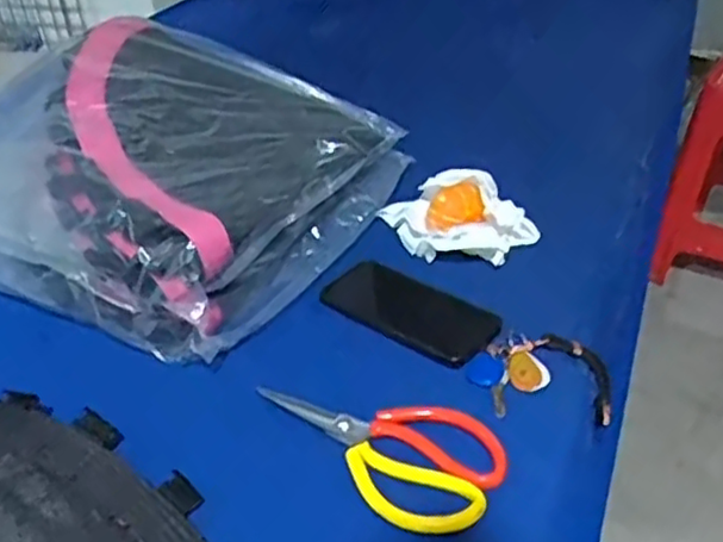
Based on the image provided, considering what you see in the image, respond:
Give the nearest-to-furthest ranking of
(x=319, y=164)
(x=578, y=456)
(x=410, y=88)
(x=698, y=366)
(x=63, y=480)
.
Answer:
(x=63, y=480), (x=578, y=456), (x=319, y=164), (x=410, y=88), (x=698, y=366)

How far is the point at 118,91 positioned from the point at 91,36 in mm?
121

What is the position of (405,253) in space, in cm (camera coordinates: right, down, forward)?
(4.7, -1.9, 80.8)

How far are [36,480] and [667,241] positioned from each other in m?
1.63

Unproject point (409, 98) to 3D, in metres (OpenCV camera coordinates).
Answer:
(0.094, -0.341, 1.511)

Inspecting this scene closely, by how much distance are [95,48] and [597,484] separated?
0.69m

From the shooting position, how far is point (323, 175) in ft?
2.67

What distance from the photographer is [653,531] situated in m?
1.30

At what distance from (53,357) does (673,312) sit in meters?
1.67

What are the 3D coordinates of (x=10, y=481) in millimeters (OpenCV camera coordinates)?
(-253, 152, 546)

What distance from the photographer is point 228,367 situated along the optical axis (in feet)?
2.19

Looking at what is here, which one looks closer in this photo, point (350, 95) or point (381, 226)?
point (381, 226)

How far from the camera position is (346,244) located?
0.79 meters

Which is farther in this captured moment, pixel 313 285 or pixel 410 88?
pixel 410 88

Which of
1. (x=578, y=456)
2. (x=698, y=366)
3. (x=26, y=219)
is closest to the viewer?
(x=578, y=456)

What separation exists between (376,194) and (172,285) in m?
0.32

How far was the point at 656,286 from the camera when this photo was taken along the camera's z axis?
194.1cm

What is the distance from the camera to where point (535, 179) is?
4.646 ft

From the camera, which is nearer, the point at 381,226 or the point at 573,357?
the point at 573,357

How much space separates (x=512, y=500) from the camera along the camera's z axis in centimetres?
55.1

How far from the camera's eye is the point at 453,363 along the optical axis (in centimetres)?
65.3

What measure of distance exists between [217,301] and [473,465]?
27.3 centimetres

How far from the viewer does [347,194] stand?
0.86 m
